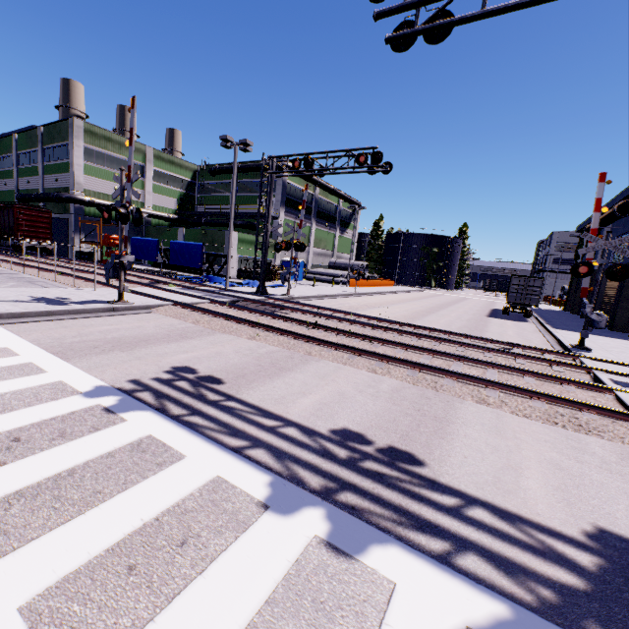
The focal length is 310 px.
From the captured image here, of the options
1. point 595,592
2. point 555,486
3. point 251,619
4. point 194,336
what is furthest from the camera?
point 194,336

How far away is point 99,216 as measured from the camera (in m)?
37.2

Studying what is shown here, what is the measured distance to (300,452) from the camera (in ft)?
14.8

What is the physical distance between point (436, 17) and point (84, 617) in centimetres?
1126

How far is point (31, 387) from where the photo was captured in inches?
218

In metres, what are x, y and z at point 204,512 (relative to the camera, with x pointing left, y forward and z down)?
(1.15, 3.30, 2.08)

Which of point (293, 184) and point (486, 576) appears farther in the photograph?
point (293, 184)

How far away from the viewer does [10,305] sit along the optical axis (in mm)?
10320

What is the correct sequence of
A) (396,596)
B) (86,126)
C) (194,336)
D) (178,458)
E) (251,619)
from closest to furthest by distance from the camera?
1. (251,619)
2. (396,596)
3. (178,458)
4. (194,336)
5. (86,126)

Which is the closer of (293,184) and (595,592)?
(595,592)

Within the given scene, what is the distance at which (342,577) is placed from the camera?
2.77m

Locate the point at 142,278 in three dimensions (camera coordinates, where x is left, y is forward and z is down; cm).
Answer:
(1220, 2238, -255)

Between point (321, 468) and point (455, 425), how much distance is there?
306 centimetres

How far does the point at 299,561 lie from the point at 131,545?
5.01 ft

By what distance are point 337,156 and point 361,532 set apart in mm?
18872

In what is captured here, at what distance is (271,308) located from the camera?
1677 centimetres

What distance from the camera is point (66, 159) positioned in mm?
35188

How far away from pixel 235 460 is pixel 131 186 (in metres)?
11.5

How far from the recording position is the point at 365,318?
16.7 m

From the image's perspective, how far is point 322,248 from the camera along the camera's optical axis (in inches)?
2019

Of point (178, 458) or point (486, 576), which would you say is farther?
point (178, 458)

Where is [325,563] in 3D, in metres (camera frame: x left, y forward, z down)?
(-0.10, 2.88, 2.28)

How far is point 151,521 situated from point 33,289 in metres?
15.3
